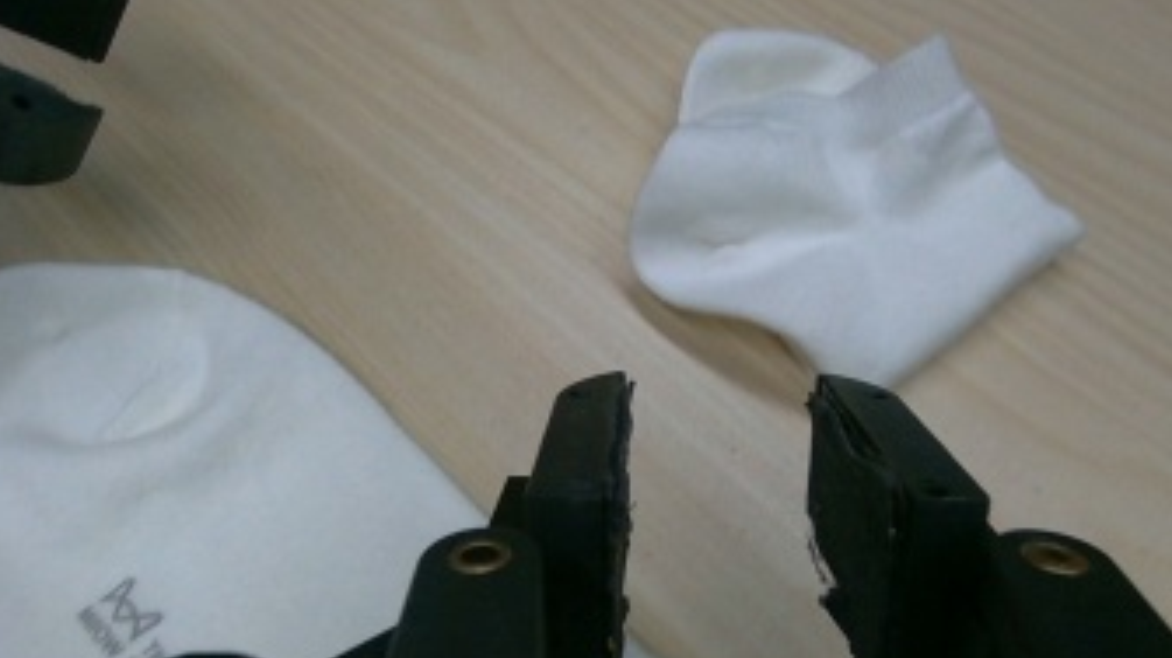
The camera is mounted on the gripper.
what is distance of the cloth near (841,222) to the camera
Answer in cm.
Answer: 17.7 centimetres from the camera.
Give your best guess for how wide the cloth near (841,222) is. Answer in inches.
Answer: Roughly 3.4 inches.
